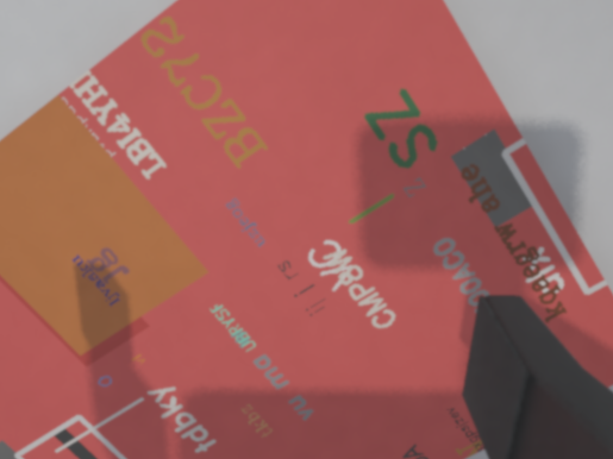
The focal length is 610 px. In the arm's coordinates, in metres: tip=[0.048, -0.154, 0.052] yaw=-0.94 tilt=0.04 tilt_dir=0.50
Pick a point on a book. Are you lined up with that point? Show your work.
Book: pixel (248, 247)
Spot straight below the gripper: (227, 232)
Offset right in the image ≈ 0.006 m
Offset up in the image ≈ -0.004 m
Image right, in the arm's axes = (cos(yaw), sin(yaw)) = (cos(-0.94), sin(-0.94)) = (0.590, -0.808)
Image up, in the arm's axes = (-sin(yaw), cos(yaw)) = (0.808, 0.590)
Move = offset right * image right + offset up * image up = 0.006 * (0.590, -0.808) + (-0.004) * (0.808, 0.590) = (0.000, -0.007) m
New position = tip + move = (0.048, -0.154) + (0.000, -0.007) = (0.048, -0.161) m
Distance to move = sqrt(0.000^2 + (-0.007)^2) = 0.007 m
Lined up (within 0.02 m)? 0.007 < 0.02, so yes
